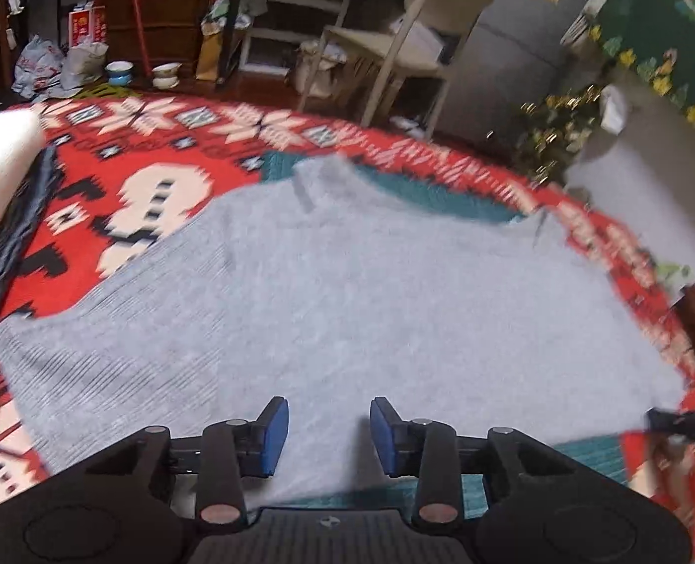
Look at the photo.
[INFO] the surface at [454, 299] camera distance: 0.252 m
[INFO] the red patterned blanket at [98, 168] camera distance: 0.242 m
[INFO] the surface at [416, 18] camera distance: 0.809 m
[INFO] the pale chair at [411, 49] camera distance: 1.104 m
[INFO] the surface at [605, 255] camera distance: 0.418 m
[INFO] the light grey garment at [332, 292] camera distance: 0.224 m
